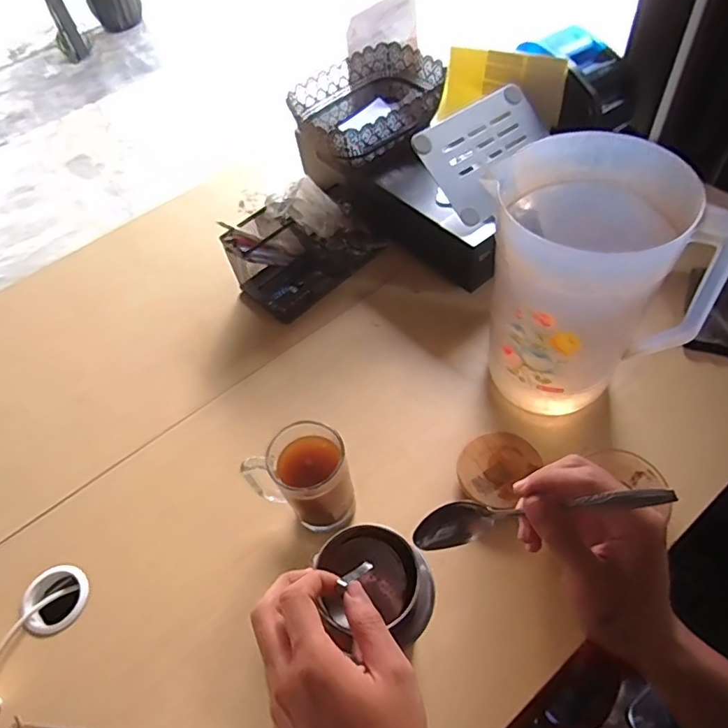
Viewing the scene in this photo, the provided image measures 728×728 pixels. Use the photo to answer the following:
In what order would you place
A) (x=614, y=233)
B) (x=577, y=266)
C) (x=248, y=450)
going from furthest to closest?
1. (x=248, y=450)
2. (x=614, y=233)
3. (x=577, y=266)

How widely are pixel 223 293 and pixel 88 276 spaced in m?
0.210

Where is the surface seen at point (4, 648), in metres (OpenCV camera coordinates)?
(-0.352, 0.280, 0.509)

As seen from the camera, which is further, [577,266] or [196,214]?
[196,214]

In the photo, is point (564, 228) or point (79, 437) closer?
point (564, 228)

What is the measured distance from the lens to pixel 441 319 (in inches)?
27.70

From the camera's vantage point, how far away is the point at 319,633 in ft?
0.973

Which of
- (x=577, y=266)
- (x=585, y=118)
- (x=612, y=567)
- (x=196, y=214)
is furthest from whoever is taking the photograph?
(x=196, y=214)

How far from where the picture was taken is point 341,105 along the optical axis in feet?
2.669

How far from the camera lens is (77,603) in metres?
0.535

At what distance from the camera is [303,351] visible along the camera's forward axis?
691mm

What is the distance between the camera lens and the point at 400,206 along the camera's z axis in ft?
2.381

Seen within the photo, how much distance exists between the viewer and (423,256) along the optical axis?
73.9 cm

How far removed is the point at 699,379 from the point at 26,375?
0.841m

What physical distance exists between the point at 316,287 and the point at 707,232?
0.473 m

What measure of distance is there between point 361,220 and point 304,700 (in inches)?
25.90

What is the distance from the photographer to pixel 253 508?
570 millimetres

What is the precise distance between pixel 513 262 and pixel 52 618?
0.567m

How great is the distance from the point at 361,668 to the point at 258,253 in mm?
543

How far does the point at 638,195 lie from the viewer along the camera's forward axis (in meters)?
0.486

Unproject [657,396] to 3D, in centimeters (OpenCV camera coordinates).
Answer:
(34.8, 4.0, 60.6)

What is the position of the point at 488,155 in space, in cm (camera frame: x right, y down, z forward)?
(16.2, -26.4, 70.2)

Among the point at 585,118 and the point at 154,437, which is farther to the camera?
the point at 585,118
